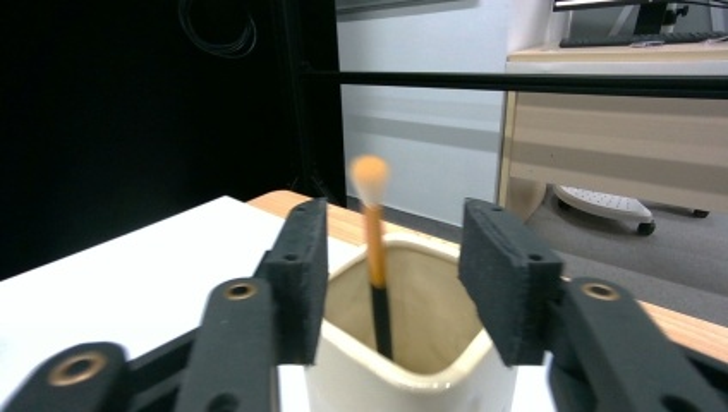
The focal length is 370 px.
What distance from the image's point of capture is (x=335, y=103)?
1.36 meters

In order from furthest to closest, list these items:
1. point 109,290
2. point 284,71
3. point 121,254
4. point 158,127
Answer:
point 284,71 > point 158,127 > point 121,254 > point 109,290

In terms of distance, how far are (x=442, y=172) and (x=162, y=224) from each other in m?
1.18

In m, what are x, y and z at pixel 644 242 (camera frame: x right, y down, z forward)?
(1.125, 0.150, 1.479)

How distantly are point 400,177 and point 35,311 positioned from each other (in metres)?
1.41

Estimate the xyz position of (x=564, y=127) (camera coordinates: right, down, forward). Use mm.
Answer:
(637, -246, 1177)

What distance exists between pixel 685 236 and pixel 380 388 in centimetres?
189.5

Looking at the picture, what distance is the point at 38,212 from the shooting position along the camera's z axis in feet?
3.44

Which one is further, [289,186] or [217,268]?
[289,186]

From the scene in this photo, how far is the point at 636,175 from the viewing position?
1.10 meters

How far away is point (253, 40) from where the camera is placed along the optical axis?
1399 millimetres

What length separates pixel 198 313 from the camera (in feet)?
1.04

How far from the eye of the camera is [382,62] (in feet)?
4.78

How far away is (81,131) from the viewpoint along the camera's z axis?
3.536 ft

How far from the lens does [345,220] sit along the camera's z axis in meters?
0.50

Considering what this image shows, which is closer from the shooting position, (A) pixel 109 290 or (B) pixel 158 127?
(A) pixel 109 290

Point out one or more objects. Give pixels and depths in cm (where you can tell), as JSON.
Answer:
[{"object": "brush", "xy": [375, 258]}, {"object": "cream pot", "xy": [404, 361]}, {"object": "white counter", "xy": [127, 265], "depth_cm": 39.5}]

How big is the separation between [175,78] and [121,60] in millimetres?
164
